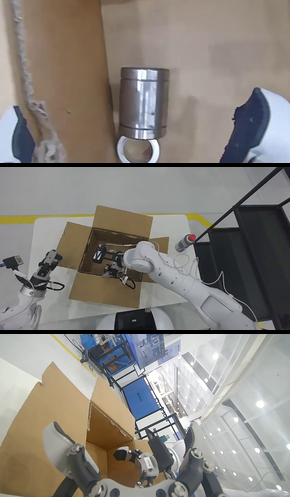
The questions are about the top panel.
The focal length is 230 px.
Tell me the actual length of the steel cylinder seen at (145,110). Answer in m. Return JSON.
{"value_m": 0.069}
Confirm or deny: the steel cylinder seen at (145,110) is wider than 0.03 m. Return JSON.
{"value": true}
